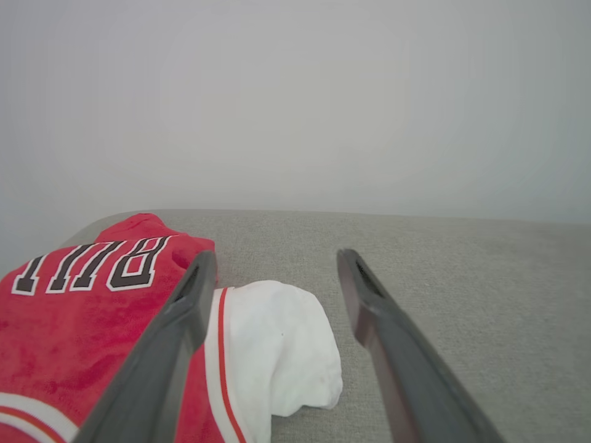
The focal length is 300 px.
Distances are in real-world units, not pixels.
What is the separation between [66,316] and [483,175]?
0.67 metres

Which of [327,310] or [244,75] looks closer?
[327,310]

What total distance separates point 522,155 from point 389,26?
0.35m

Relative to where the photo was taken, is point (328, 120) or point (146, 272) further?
point (328, 120)

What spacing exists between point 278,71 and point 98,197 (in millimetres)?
452

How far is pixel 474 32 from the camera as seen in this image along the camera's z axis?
46.7 centimetres

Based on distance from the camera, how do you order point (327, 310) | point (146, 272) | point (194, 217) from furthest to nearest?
point (194, 217) → point (327, 310) → point (146, 272)

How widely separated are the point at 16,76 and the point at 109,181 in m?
0.24

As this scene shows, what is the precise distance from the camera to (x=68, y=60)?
0.47 meters

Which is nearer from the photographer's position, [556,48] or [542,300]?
[542,300]

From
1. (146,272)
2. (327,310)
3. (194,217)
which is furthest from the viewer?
(194,217)

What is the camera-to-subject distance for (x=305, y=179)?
0.59m

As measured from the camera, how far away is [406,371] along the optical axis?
0.07m

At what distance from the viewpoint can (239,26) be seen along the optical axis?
44.1 cm

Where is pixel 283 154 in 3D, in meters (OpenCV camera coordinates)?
(-0.024, -0.124, 0.563)

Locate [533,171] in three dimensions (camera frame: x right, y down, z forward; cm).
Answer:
(45.7, -9.7, 59.3)

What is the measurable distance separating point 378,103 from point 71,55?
0.52m

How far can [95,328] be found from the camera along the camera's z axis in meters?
0.18

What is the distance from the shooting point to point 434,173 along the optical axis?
591 mm

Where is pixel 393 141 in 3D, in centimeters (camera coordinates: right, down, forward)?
(17.7, -14.6, 55.5)

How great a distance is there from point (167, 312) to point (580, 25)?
2.337 feet

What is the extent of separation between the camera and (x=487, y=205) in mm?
629

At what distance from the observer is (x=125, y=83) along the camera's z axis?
0.49 m
